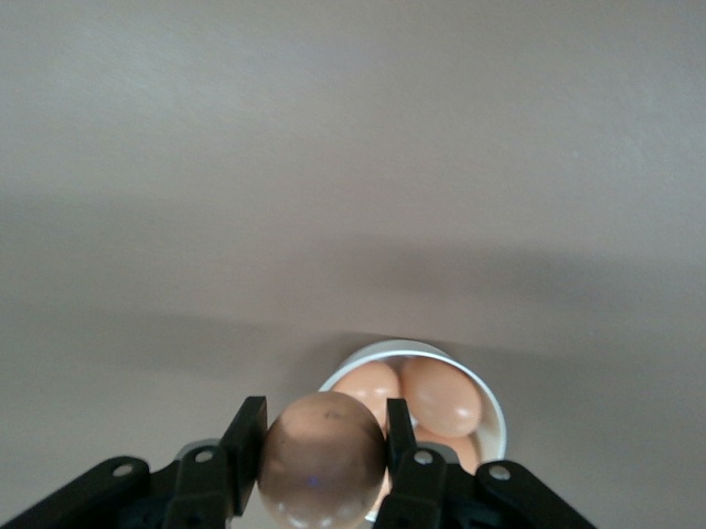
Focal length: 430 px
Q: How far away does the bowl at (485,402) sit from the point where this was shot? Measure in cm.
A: 25cm
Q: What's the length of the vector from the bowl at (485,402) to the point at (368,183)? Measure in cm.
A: 15cm
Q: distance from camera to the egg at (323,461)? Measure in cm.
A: 13cm
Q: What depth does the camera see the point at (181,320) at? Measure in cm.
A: 29cm
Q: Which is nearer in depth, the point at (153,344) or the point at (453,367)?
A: the point at (453,367)
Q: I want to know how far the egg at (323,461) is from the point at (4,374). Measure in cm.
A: 29cm
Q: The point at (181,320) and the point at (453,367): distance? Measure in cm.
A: 18cm
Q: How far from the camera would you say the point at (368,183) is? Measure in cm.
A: 26cm
